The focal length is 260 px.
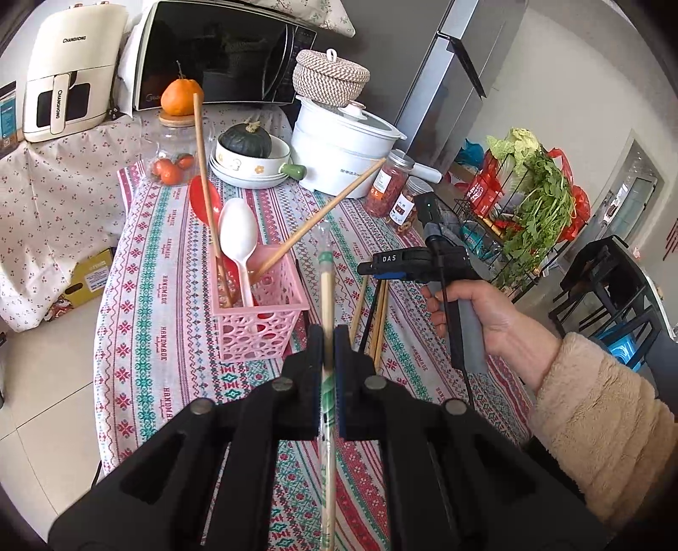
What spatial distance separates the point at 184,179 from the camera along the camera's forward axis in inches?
16.75

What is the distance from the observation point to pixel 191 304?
27.2cm

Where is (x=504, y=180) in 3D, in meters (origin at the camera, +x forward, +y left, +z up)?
(0.474, -0.408, 0.199)

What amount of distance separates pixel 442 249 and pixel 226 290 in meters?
0.222

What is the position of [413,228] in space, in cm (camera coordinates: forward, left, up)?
(58.7, -20.2, 9.1)

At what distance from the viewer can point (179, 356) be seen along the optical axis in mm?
224

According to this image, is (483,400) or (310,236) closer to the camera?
(483,400)

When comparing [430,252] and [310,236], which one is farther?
[310,236]

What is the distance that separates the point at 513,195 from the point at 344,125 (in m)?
0.400

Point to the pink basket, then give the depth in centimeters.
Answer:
[259,314], 19.9 centimeters

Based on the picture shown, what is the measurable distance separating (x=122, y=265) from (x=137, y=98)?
343 millimetres

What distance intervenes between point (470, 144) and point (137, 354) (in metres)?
2.971

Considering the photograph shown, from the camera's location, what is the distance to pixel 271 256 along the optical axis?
0.787ft

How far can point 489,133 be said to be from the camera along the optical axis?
213.5cm

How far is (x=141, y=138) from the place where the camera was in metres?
0.417

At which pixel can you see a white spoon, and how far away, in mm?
(238, 237), 208 mm

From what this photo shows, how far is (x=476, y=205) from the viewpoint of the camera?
1.800 feet

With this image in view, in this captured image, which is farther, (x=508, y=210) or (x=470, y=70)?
(x=470, y=70)

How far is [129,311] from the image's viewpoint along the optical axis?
23.0cm
